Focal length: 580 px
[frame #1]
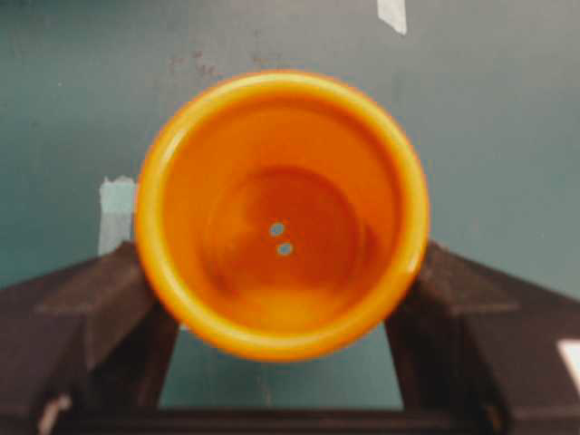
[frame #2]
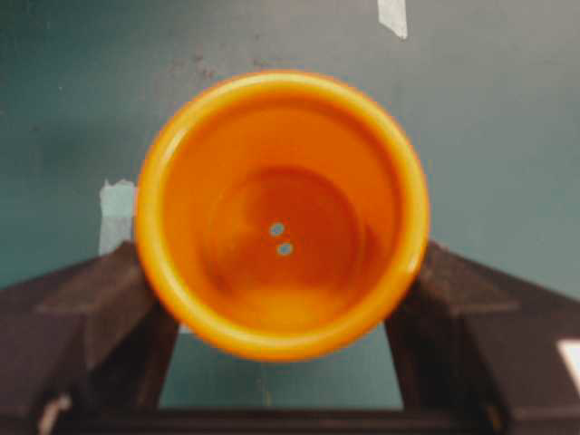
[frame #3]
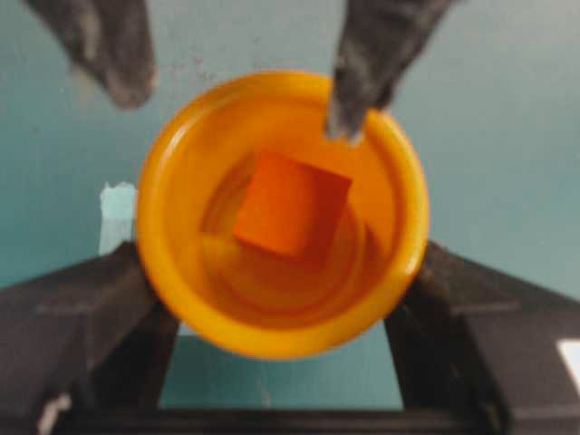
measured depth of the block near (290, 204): 11.0 centimeters
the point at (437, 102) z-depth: 24.3 centimeters
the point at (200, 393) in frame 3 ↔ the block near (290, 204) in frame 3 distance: 13.3 centimeters
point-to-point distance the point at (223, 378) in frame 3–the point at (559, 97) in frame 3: 18.2 centimeters
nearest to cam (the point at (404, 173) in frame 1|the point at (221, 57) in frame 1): the point at (404, 173) in frame 1
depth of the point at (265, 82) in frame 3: 11.0 centimeters
